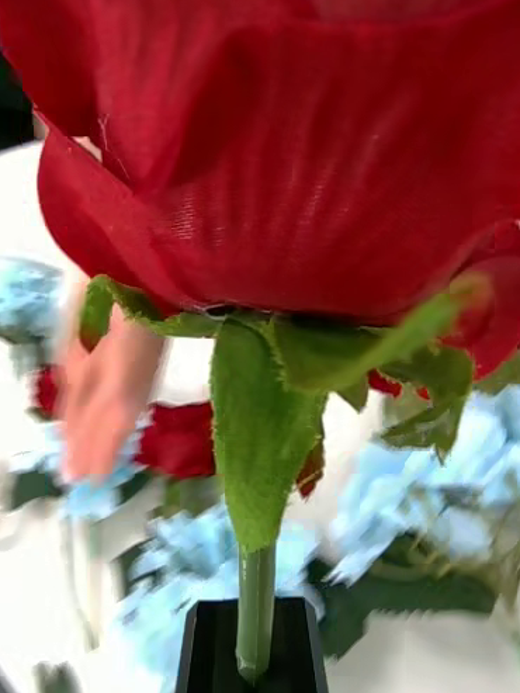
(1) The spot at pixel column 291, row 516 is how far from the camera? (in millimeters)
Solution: 422
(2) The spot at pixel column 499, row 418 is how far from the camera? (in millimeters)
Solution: 259
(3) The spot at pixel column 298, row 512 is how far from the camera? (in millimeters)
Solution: 418
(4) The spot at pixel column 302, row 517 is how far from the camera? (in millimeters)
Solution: 414
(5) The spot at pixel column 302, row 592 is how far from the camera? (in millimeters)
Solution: 371
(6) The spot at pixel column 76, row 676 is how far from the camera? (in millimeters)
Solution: 578
